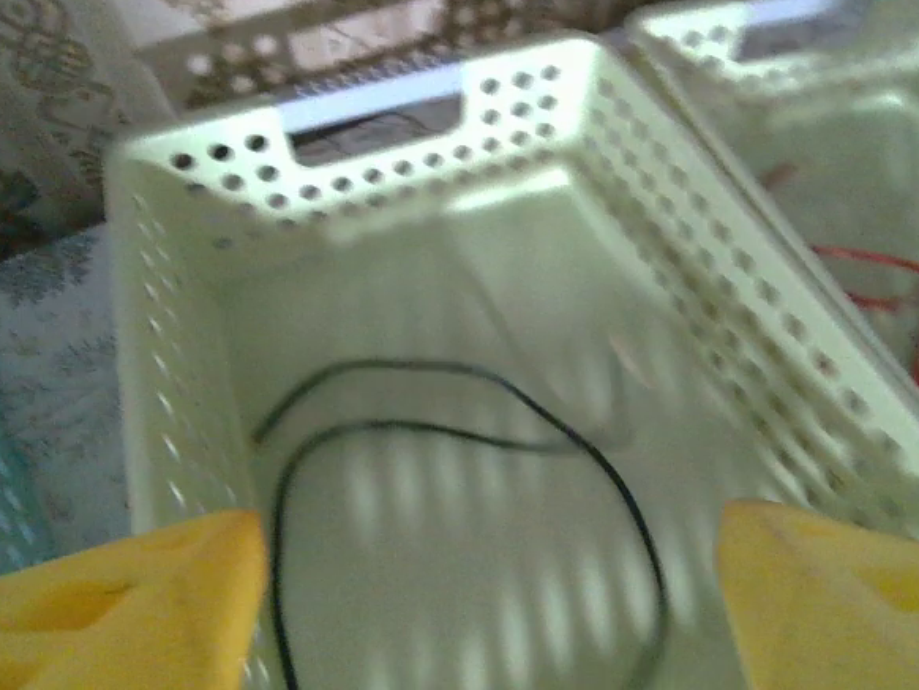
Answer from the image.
To reach the blue basket near (7,525), the hand has to go left.
Relative to the camera, the blue basket near (7,525) sits at a depth of 21.0 cm.
